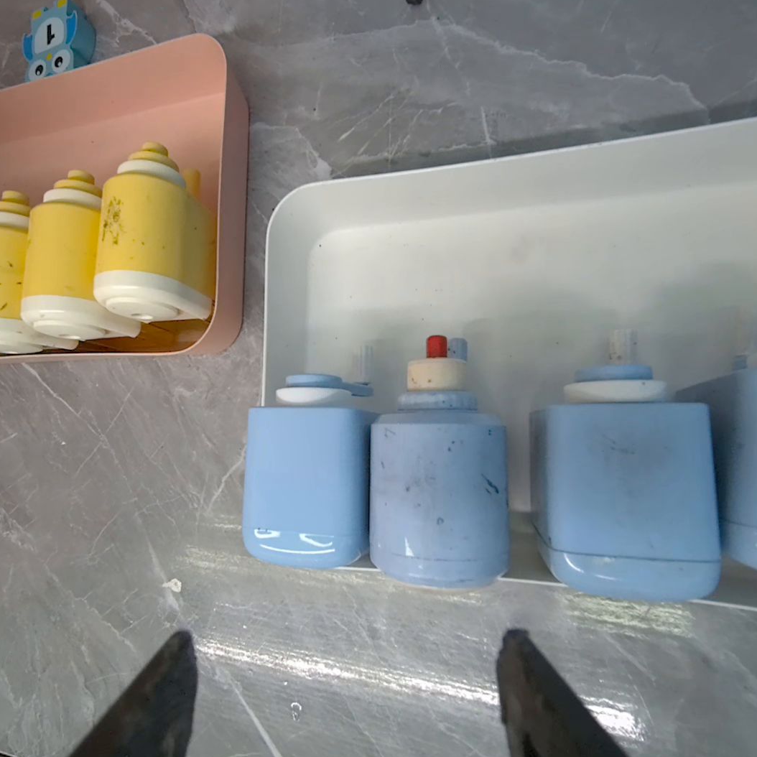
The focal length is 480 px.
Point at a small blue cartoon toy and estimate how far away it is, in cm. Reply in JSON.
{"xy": [58, 46], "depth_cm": 36.5}
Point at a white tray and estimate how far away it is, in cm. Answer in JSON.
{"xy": [657, 232], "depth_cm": 24.3}
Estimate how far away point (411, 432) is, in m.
0.181
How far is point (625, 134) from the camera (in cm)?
25.5
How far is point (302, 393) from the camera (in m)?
0.212
